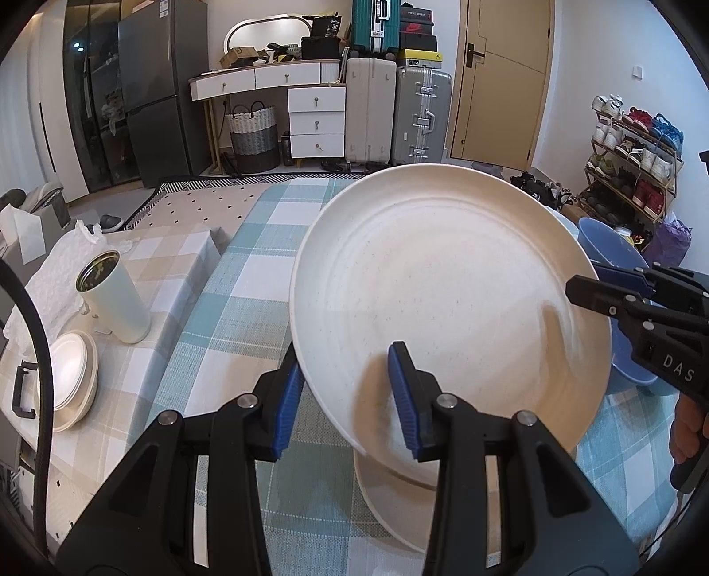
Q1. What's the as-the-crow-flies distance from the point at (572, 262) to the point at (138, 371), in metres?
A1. 0.60

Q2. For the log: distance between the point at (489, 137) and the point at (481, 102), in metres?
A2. 0.39

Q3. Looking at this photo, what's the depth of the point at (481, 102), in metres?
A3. 1.99

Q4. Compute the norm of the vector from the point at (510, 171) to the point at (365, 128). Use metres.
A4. 1.72

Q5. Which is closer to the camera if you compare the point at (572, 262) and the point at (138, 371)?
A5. point at (572, 262)

